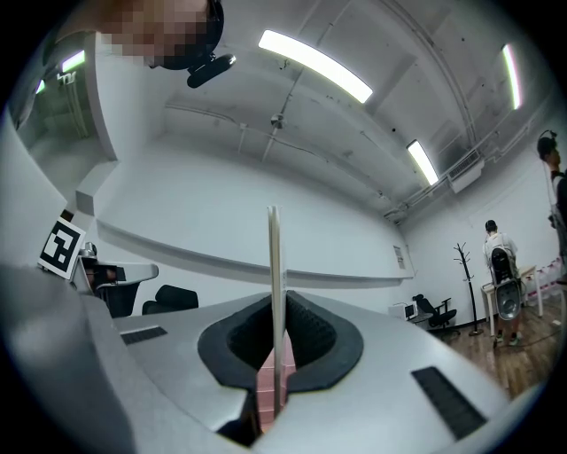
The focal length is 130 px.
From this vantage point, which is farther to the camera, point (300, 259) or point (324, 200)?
point (324, 200)

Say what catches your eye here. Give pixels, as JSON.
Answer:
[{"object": "notebook", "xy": [274, 257]}]

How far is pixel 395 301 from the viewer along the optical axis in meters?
2.025

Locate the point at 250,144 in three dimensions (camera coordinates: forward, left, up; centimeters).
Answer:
(182.7, 52.8, 123.9)

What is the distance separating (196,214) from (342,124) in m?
2.355

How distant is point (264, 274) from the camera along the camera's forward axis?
53.99 inches

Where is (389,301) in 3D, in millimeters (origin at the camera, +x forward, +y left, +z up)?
(1957, -1982, -1423)

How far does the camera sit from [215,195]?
1408 millimetres

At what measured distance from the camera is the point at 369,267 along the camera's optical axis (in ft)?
6.337

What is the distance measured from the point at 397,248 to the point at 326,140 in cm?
294.9

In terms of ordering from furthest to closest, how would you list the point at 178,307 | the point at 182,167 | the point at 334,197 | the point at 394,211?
the point at 394,211 > the point at 334,197 > the point at 182,167 > the point at 178,307

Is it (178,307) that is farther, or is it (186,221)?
(186,221)

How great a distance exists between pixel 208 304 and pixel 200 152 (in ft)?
6.305

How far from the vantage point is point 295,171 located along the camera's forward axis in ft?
7.422

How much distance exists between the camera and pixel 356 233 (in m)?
2.172

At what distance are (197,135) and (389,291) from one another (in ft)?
14.380

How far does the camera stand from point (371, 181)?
8.189 feet

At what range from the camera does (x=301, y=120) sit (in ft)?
5.568
